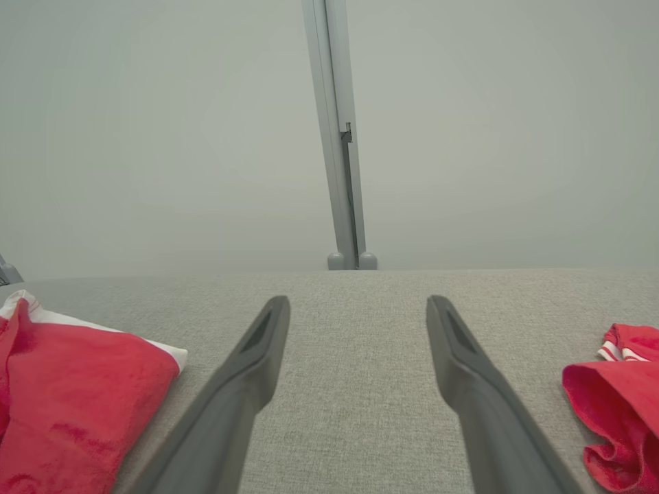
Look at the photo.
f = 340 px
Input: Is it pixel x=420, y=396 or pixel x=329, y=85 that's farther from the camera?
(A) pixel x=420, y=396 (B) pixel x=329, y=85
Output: (B)
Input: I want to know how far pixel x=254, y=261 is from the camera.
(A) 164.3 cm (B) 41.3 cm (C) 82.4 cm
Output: (C)
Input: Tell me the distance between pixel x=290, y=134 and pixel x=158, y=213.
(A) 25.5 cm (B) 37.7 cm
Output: (B)
